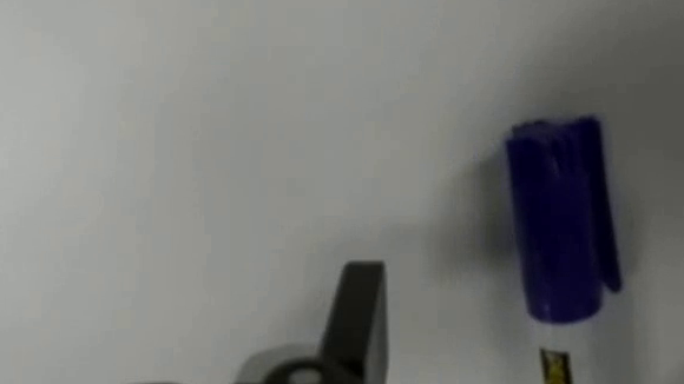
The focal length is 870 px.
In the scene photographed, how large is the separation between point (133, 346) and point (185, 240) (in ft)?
0.097

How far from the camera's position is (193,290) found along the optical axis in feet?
0.623

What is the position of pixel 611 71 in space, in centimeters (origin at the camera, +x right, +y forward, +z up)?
(5.1, 15.9, 2.3)

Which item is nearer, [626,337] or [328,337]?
[328,337]

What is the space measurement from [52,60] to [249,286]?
0.193 feet

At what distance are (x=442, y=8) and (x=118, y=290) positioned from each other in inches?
3.61

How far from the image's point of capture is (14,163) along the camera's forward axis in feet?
0.607

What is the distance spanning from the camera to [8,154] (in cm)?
18.4

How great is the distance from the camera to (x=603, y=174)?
16.2cm

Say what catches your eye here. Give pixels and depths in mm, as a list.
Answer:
- pen (560, 236): 160 mm

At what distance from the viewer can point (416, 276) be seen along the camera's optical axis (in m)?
0.181

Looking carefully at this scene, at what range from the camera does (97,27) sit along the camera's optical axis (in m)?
0.171

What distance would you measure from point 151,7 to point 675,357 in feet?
0.420

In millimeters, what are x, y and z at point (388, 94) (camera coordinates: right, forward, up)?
(9, 167, 19)

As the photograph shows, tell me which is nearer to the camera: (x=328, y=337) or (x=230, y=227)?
(x=328, y=337)

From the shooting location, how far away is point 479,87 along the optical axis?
0.537 feet

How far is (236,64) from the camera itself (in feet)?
0.557

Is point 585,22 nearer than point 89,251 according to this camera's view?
Yes
